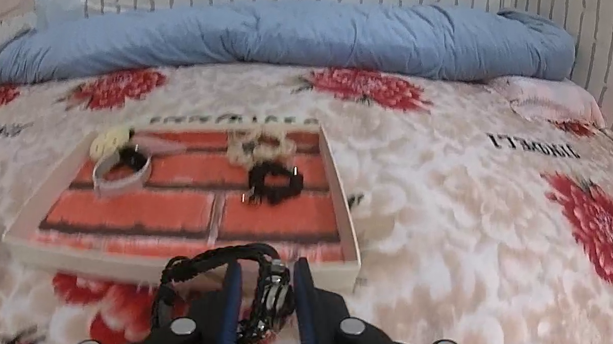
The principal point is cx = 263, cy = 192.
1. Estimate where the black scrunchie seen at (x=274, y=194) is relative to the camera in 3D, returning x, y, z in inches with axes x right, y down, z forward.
0.4, 0.4, 12.6
